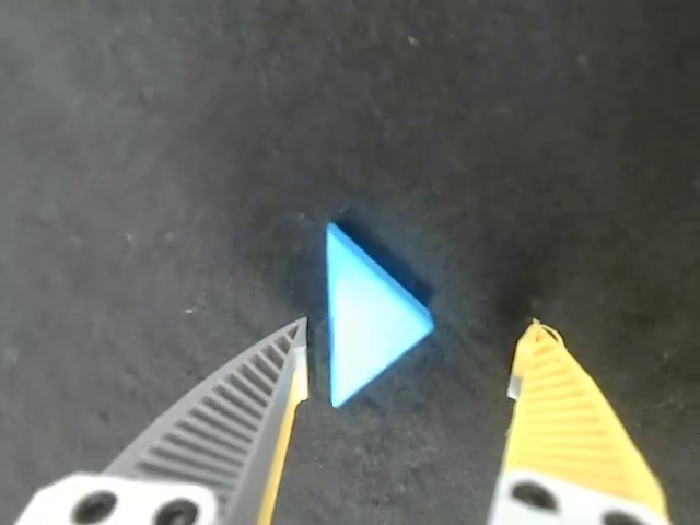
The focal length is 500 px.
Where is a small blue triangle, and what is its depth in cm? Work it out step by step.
Pixel: (368, 312)
Opposite edges: (329, 315), (429, 312)
Size in the image = sqrt((429 - 329)**2 + (315 - 312)**2) = 100 px
Real size ~ 2.3 cm
Depth = focal length * real size / size in the image = 500 * 2.3 / 100 = 11.5 cm
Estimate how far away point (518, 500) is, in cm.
7.2
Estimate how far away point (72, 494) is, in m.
0.071
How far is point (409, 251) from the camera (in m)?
0.111
